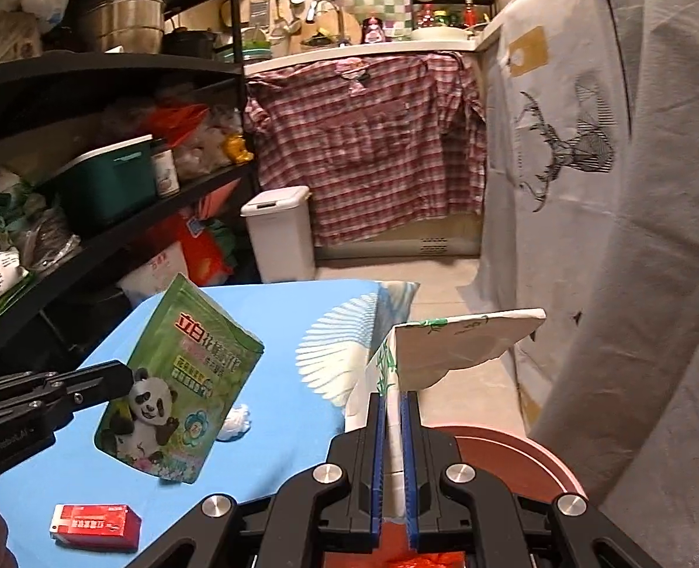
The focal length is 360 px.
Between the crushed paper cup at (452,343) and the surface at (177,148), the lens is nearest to the crushed paper cup at (452,343).
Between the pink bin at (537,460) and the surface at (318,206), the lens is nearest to the pink bin at (537,460).
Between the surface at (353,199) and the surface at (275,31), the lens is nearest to the surface at (353,199).
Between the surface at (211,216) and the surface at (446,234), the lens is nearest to the surface at (211,216).
